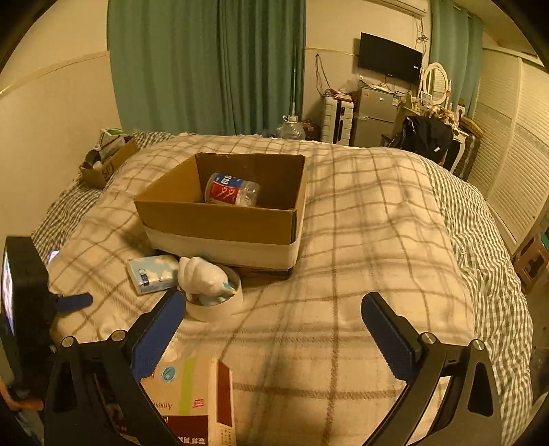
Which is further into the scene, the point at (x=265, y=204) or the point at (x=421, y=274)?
The point at (x=265, y=204) is deeper.
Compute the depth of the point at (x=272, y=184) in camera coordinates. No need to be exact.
Somewhere near 385 mm.
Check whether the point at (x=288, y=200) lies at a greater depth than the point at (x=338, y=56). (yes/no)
no
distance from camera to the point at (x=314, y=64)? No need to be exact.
1681 mm.
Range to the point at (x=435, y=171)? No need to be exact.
Close to 387 mm.
